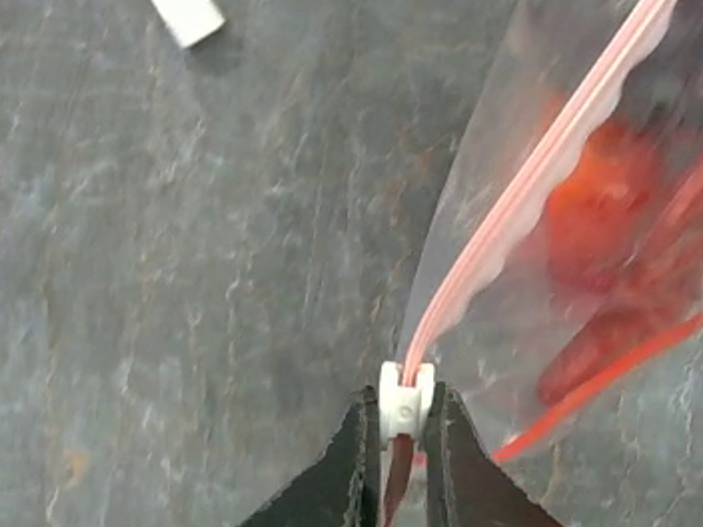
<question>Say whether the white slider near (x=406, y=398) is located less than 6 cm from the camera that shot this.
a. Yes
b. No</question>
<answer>b</answer>
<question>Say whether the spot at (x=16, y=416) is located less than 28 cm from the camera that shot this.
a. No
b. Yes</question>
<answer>a</answer>
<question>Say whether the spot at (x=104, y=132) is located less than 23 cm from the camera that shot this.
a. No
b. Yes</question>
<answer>a</answer>
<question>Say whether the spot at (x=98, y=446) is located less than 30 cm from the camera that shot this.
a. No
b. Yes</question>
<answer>a</answer>
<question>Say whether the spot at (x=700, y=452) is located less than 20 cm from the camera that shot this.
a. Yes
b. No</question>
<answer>b</answer>
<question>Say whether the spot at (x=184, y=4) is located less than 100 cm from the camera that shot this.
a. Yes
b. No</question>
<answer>a</answer>
